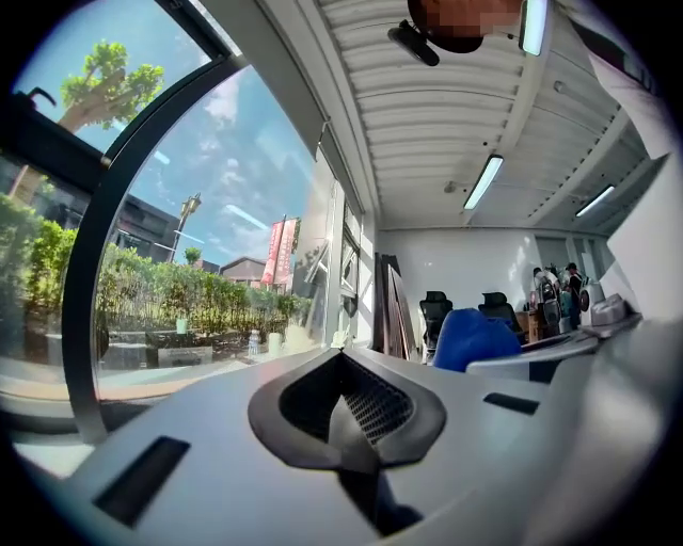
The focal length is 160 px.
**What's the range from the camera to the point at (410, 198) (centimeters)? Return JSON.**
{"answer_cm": 282.9}

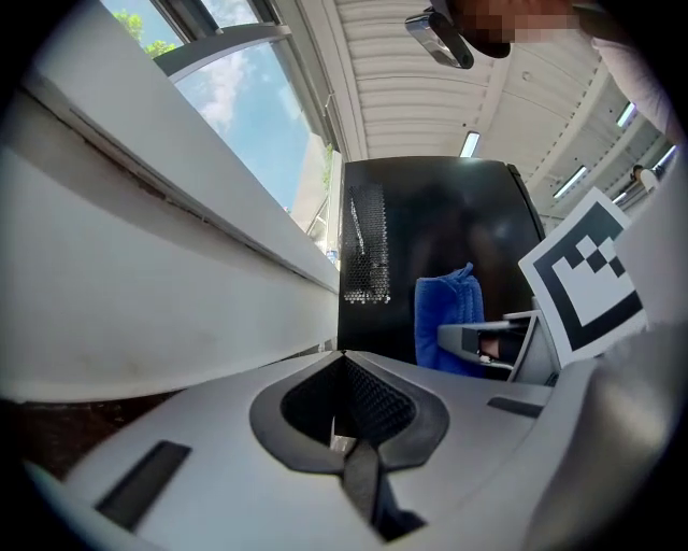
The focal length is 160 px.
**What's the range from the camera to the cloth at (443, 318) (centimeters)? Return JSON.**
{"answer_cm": 16.8}

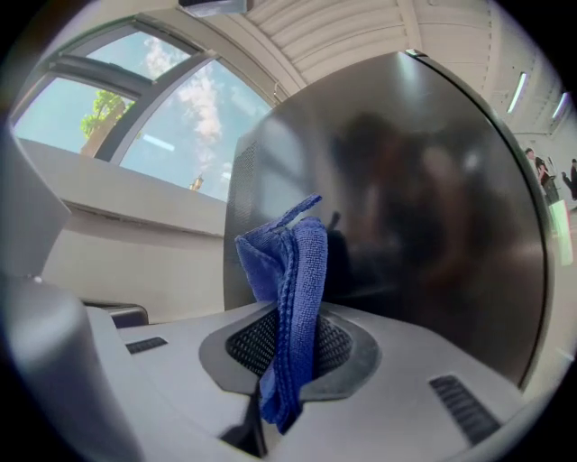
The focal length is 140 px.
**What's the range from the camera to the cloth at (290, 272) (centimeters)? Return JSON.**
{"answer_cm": 8.1}

